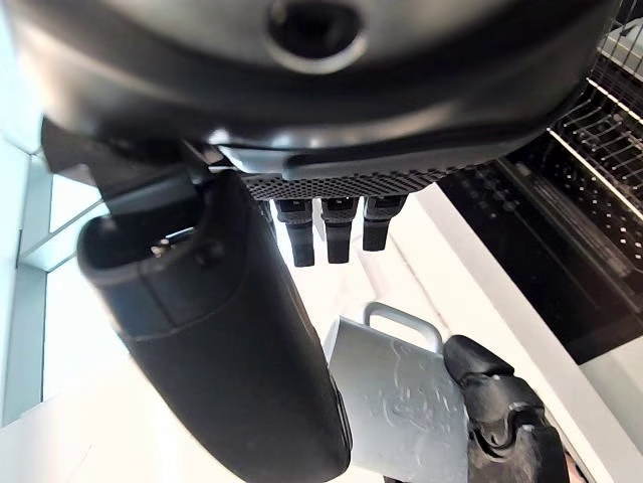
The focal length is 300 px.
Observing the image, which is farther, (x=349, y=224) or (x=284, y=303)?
(x=349, y=224)

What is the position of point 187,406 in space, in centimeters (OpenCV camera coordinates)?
(-2.7, 3.1, 6.2)

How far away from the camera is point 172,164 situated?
0.050 meters

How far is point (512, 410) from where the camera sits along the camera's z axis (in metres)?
0.132

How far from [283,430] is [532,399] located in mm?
120

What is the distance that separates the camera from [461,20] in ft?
0.128

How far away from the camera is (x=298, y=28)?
0.127 feet

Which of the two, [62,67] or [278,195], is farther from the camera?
[278,195]

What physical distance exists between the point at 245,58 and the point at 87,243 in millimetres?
38

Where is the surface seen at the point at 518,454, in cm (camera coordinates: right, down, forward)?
(8.5, 8.6, 13.0)

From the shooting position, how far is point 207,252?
0.169 ft

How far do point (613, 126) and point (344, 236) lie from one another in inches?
25.74

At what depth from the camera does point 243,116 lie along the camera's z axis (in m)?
0.045

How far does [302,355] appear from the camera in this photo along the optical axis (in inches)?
2.79

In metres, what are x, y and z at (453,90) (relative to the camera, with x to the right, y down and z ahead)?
(0.020, -0.024, 0.045)

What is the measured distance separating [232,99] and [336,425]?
88 mm

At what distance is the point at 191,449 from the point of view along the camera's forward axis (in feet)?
2.270

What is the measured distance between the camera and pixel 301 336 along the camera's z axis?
71 mm

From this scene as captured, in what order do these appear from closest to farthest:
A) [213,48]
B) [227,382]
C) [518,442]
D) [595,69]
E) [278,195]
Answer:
[213,48] → [227,382] → [278,195] → [518,442] → [595,69]

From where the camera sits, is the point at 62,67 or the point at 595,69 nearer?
the point at 62,67

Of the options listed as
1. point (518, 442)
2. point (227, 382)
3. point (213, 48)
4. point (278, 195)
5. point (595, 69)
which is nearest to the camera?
point (213, 48)

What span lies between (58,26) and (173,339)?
4.7 centimetres
